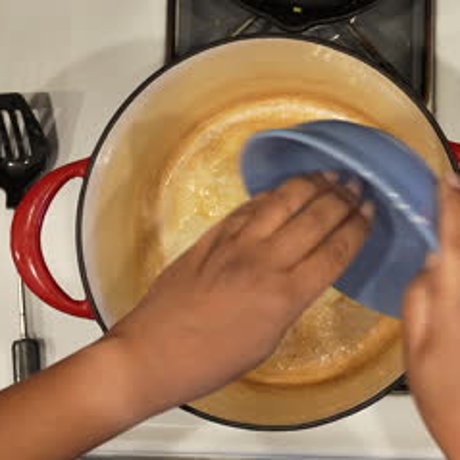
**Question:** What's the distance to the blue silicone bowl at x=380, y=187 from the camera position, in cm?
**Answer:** I'd estimate 65.5 centimeters.

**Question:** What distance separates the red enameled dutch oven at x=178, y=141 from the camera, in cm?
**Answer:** Roughly 88.1 centimeters.

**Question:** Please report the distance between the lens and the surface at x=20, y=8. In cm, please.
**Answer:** Roughly 87.3 centimeters from the viewpoint.

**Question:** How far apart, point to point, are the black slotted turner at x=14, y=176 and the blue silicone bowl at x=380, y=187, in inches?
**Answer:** About 12.6 inches, straight-line.

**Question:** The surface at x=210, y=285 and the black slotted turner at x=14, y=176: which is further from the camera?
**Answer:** My answer is the black slotted turner at x=14, y=176.

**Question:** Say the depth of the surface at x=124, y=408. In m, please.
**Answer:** It's roughly 0.701 meters from the lens.

